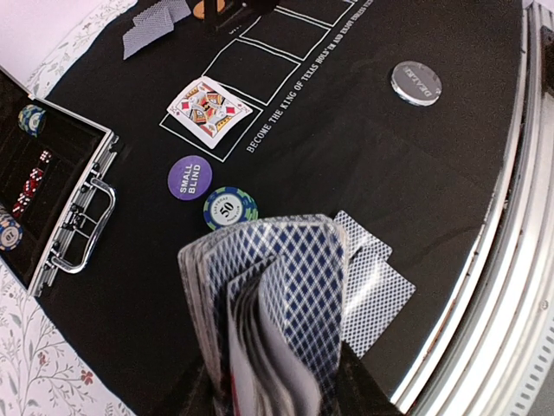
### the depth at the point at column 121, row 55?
About 35.2 centimetres.

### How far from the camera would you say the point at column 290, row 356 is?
7.0 centimetres or so.

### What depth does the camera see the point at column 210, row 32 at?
The point at column 210, row 32 sits about 25.5 centimetres away.

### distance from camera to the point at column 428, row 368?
Close to 21.3 centimetres.

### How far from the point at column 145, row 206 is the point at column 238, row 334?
Looks like 24.6 centimetres.

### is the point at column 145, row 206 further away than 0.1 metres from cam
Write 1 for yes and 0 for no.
1

